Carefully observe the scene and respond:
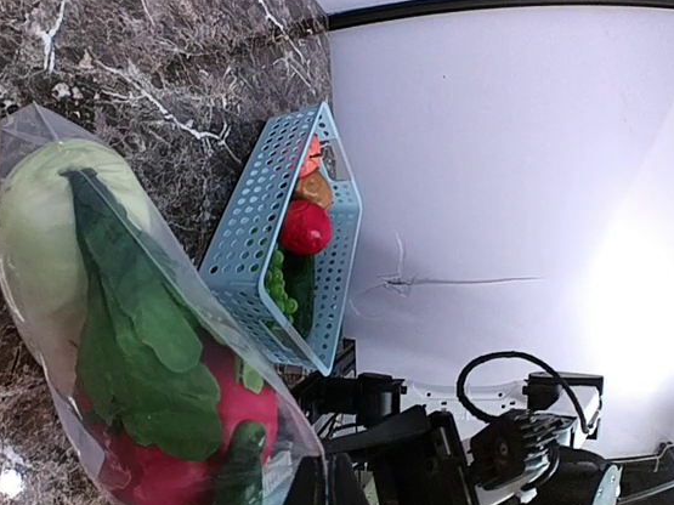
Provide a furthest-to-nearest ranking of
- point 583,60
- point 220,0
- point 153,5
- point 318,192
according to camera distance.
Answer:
1. point 583,60
2. point 318,192
3. point 220,0
4. point 153,5

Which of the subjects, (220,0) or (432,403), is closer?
(220,0)

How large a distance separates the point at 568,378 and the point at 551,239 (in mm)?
333

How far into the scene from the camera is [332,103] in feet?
2.639

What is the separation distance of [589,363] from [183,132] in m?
0.834

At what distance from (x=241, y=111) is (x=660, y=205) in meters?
0.807

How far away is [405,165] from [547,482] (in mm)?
699

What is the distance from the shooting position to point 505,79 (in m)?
0.770

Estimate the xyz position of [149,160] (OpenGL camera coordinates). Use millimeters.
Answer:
(-162, 80, -332)

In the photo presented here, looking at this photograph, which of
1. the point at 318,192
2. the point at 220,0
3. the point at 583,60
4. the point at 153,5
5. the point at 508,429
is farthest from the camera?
the point at 583,60

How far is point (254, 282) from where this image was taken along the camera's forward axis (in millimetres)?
356

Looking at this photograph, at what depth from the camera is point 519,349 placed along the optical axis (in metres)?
0.782

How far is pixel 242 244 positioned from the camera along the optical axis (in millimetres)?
392

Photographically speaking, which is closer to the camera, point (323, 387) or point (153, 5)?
point (153, 5)

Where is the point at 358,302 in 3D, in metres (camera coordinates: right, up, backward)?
(0.047, -0.107, -0.887)

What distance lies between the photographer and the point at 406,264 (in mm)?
853

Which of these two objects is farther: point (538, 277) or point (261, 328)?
point (538, 277)

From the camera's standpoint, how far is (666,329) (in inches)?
26.50

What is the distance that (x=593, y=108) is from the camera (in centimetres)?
71.3

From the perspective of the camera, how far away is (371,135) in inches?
34.16

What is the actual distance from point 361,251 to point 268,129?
0.423 m

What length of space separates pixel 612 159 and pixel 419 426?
2.450 feet

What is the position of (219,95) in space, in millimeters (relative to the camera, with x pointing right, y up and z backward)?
(-131, 177, -432)
